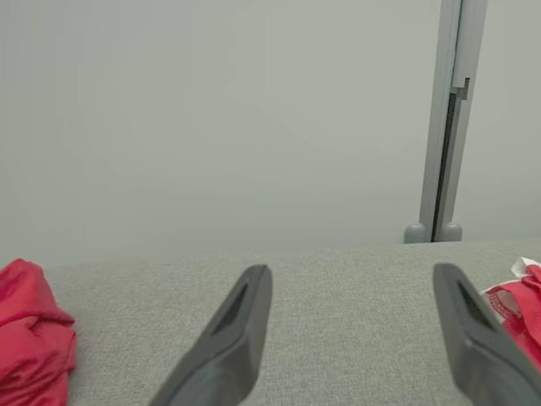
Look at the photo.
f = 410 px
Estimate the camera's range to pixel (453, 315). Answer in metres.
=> 0.08 meters
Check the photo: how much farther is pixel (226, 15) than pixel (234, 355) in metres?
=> 0.57 meters
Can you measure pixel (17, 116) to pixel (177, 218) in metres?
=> 0.28 meters
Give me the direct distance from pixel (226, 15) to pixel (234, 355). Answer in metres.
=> 0.65 meters
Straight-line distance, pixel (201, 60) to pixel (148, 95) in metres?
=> 0.10 meters
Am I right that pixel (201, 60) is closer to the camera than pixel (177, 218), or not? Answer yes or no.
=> Yes
